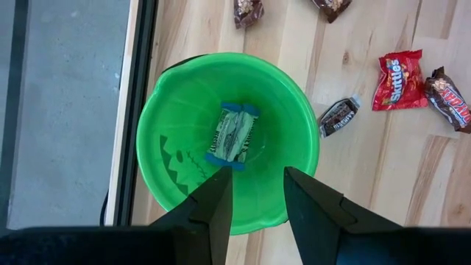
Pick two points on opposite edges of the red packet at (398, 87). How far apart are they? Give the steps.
Physical span ~ 7.4 cm
Endpoints: (395, 53), (400, 108)
Apparent span = sqrt((400 - 395)**2 + (108 - 53)**2) = 55 px
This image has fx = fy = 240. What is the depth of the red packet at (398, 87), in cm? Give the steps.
Distance from the camera = focal length * physical span / apparent span = 240 * 7.4 / 55 = 32.3 cm
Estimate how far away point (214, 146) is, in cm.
32.7
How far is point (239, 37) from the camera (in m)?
0.338
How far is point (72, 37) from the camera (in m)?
1.205
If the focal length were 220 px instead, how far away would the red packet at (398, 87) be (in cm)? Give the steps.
Distance from the camera = focal length * physical span / apparent span = 220 * 7.4 / 55 = 29.6 cm
